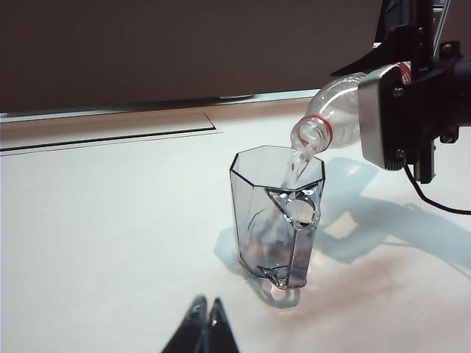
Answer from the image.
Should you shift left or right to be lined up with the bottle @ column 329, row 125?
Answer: right
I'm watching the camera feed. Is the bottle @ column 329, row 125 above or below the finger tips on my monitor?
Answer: above
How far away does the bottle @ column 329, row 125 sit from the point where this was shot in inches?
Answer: approx. 11.1 inches
